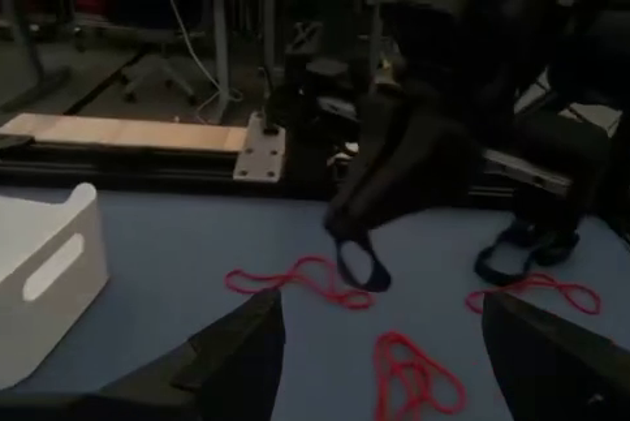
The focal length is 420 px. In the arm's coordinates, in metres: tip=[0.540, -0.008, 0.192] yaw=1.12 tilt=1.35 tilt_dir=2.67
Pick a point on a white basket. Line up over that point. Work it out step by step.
White basket: pixel (18, 267)
Going straight down, the gripper lands: below the image
Error right in the image ≈ -0.196 m
Error up in the image ≈ 0.111 m
Image right, in the arm's axes = (cos(yaw), sin(yaw)) = (cos(1.12), sin(1.12)) = (0.436, 0.900)
Image up, in the arm's axes = (-sin(yaw), cos(yaw)) = (-0.900, 0.436)
Move = error right * image right + error up * image up = -0.196 * (0.436, 0.900) + 0.111 * (-0.900, 0.436) = (-0.185, -0.128) m
Target = tip + move = (0.540, -0.008) + (-0.185, -0.128) = (0.355, -0.136) m
Length of the move = sqrt((-0.185)^2 + (-0.128)^2) = 0.225 m
Lined up before the move (within 0.02 m)? 0.225 >= 0.02, so no
